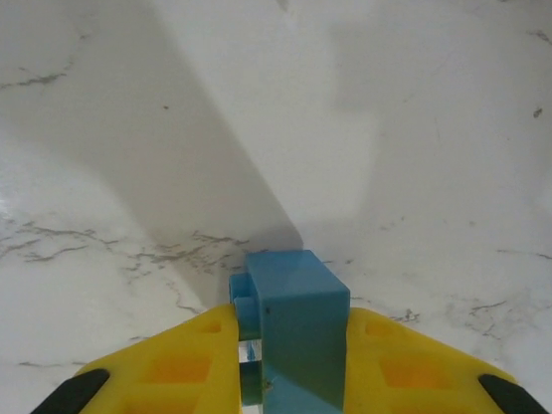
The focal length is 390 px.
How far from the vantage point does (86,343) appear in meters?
0.10

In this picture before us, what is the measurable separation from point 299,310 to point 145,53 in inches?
2.82

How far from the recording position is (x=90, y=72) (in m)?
0.10

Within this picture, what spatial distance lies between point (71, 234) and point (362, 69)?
0.291 feet

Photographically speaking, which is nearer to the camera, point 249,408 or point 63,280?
point 249,408

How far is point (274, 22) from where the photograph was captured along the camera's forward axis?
10.1 cm

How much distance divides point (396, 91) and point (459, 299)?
0.07 m

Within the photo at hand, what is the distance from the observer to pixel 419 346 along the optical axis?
7.1 cm

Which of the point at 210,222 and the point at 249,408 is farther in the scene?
the point at 210,222

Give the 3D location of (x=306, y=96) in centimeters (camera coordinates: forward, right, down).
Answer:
(10.5, 0.8, -3.0)

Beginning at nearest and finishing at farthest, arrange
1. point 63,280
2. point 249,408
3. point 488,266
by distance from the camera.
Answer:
point 249,408 → point 63,280 → point 488,266

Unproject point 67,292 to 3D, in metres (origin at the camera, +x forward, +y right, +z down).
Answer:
(0.102, -0.054, 0.022)

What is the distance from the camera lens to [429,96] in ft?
0.37

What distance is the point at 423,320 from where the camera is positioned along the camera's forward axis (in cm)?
12.3

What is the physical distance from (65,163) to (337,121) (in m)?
0.07

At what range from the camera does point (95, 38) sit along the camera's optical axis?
0.309 ft

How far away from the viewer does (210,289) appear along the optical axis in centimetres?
10.9

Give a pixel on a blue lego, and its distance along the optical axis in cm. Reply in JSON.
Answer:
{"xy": [295, 356], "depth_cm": 8.2}
